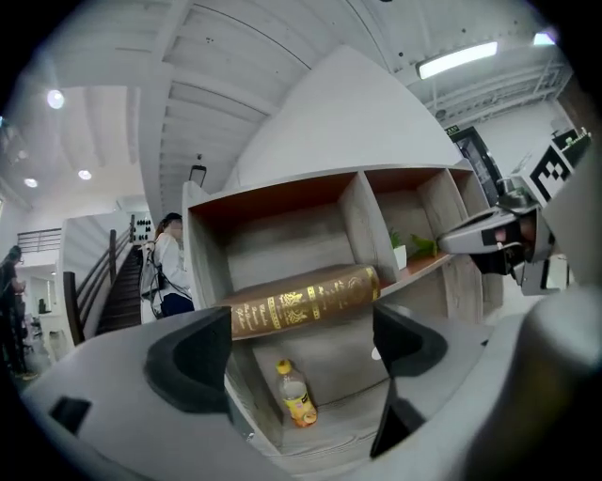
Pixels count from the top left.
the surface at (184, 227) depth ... 185 millimeters
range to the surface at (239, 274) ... 307 millimeters
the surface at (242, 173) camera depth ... 1788 millimeters
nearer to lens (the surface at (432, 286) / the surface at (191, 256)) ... the surface at (191, 256)
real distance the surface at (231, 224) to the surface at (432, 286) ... 589 millimeters
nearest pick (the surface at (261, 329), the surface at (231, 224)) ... the surface at (261, 329)
